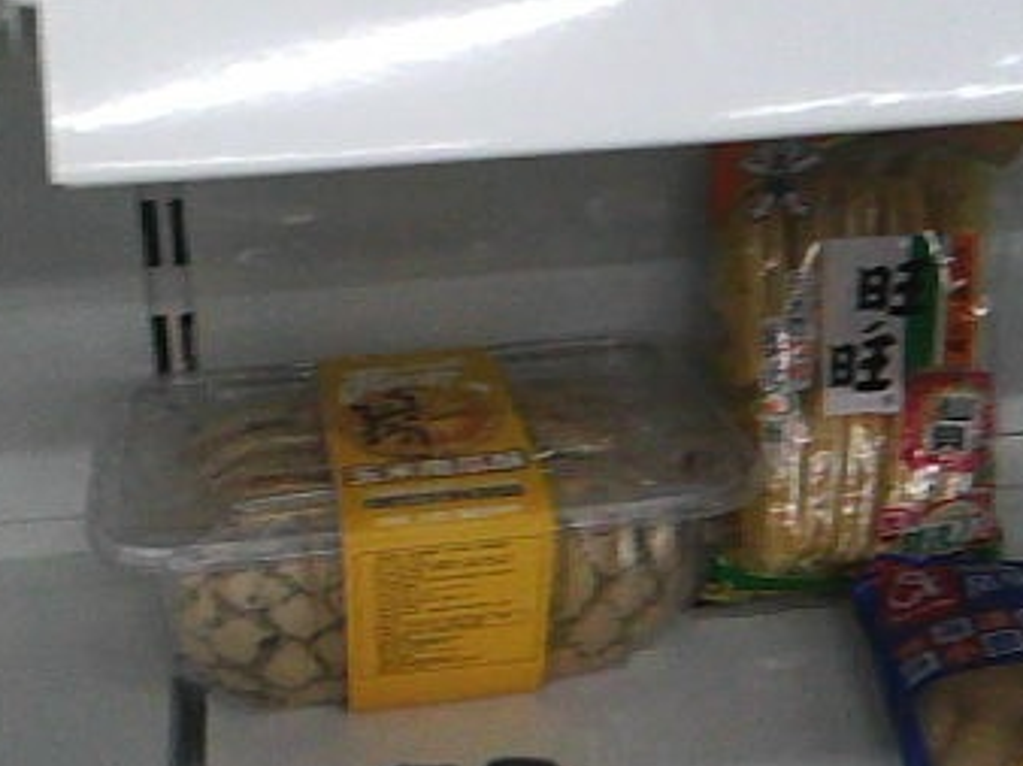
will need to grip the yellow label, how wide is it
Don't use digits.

seven centimetres

